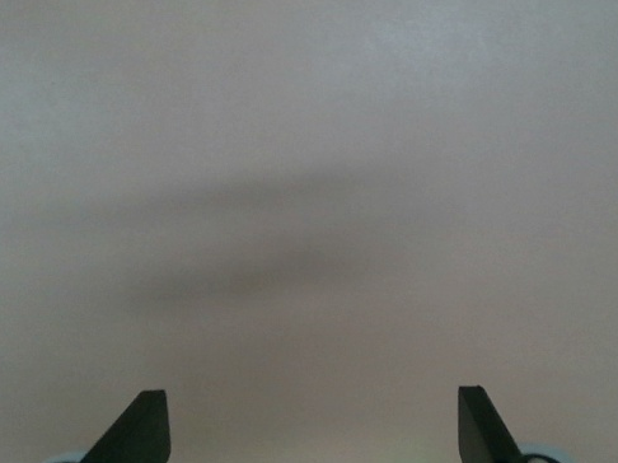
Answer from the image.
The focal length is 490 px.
At what distance from the camera does the spot at pixel (421, 435) appear? Roughly is fine.
Answer: approx. 66 centimetres
Distance of the spot at pixel (254, 244) from the lens? Roughly is fine.
Answer: approx. 62 centimetres
Could you estimate how far the spot at pixel (221, 66) is from the camera? Roughly is fine.
Answer: approx. 57 centimetres
The spot at pixel (393, 230) closer than 30 centimetres to the lens? (yes/no)
Answer: no
